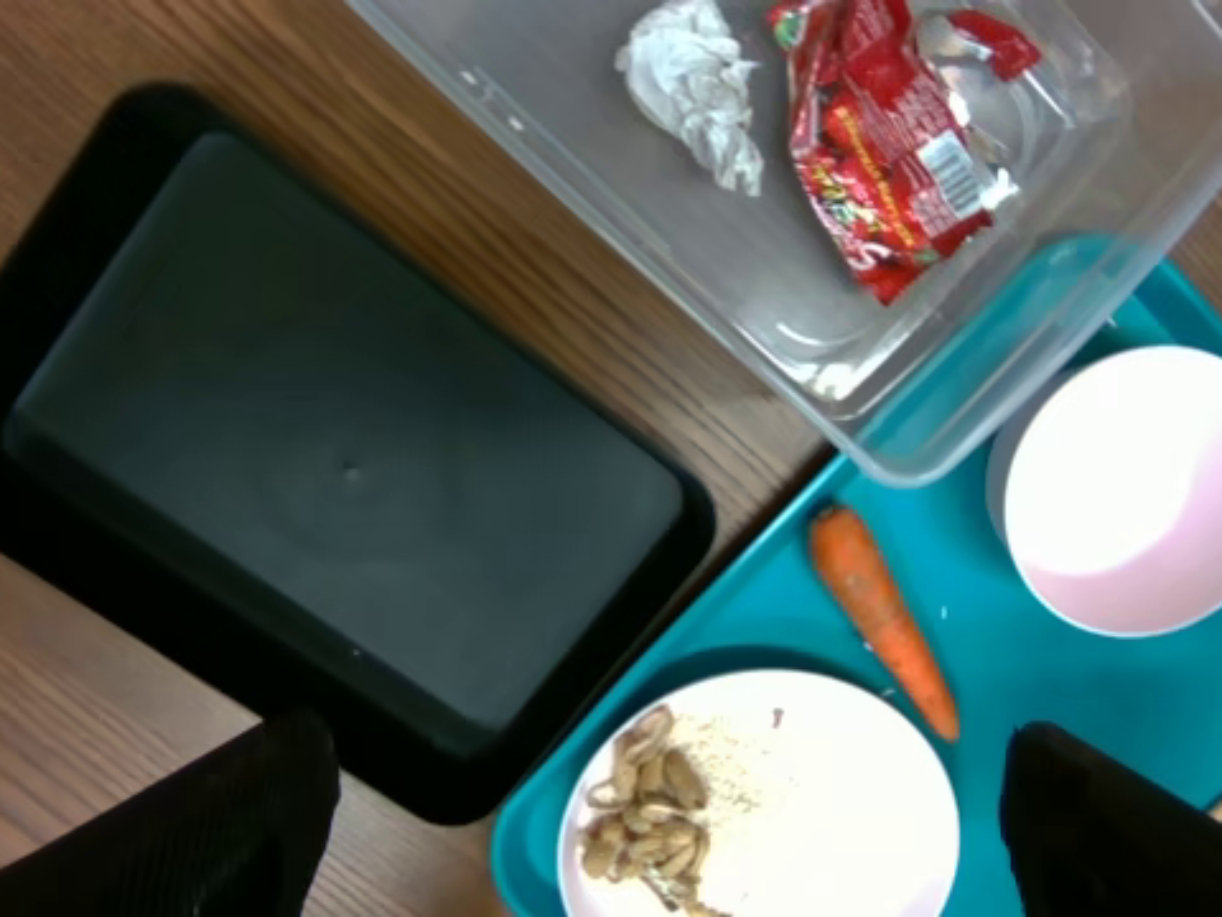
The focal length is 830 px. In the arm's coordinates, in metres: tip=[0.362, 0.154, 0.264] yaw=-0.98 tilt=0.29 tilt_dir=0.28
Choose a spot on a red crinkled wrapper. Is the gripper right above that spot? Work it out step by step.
Red crinkled wrapper: at (889, 141)
Spot straight below the gripper: (613, 429)
Offset right in the image ~ 0.108 m
Offset up in the image ~ 0.116 m
Image right, in the arm's axes = (cos(yaw), sin(yaw)) = (cos(-0.98), sin(-0.98)) = (0.557, -0.830)
Image up, in the arm's axes = (-sin(yaw), cos(yaw)) = (0.830, 0.557)
Move = offset right * image right + offset up * image up = 0.108 * (0.557, -0.830) + 0.116 * (0.830, 0.557) = (0.156, -0.025) m
Target = tip + move = (0.362, 0.154) + (0.156, -0.025) = (0.518, 0.129) m
Distance to move = sqrt(0.156**2 + (-0.025)**2) = 0.158 m
Lined up (within 0.02 m)? 0.158 >= 0.02, so no
